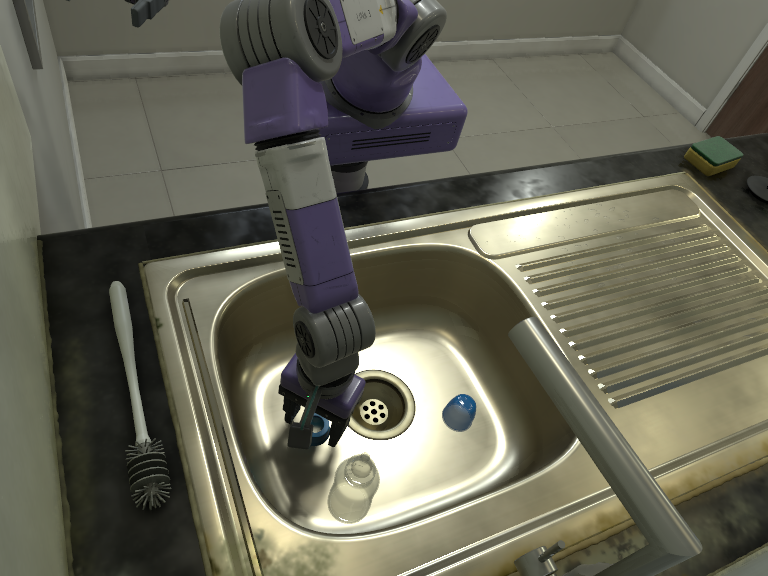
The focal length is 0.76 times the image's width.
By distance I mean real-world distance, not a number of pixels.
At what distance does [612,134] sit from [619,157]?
6.484 feet

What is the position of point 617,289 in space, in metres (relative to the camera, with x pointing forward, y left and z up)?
(0.894, -0.356, -0.002)

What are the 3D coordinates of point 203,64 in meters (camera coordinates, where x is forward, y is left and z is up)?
(2.557, 0.788, 0.976)

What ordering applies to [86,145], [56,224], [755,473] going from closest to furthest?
[755,473]
[56,224]
[86,145]

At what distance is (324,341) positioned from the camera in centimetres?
59.2

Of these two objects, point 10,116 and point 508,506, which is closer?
point 508,506

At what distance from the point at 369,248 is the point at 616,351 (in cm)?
37.6

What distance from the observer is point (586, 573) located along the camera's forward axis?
18.40 inches

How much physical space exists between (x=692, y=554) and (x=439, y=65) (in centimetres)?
295.6

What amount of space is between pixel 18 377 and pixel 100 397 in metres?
0.148

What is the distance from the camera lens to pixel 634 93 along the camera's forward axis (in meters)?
3.214

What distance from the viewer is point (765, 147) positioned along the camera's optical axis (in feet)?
4.091

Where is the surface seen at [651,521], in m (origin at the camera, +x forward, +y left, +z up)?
(0.386, -0.176, -0.154)

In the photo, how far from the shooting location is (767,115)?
2768 millimetres

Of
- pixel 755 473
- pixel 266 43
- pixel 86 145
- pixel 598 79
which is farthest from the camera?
pixel 598 79

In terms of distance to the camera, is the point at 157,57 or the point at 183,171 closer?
the point at 183,171

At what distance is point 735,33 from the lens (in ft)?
9.276

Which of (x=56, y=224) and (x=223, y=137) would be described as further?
(x=223, y=137)

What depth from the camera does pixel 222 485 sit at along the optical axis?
0.603m

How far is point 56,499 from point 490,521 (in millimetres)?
429

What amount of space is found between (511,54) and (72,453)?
3153 millimetres

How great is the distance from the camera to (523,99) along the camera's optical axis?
295.5 cm

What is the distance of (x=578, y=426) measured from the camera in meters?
0.427
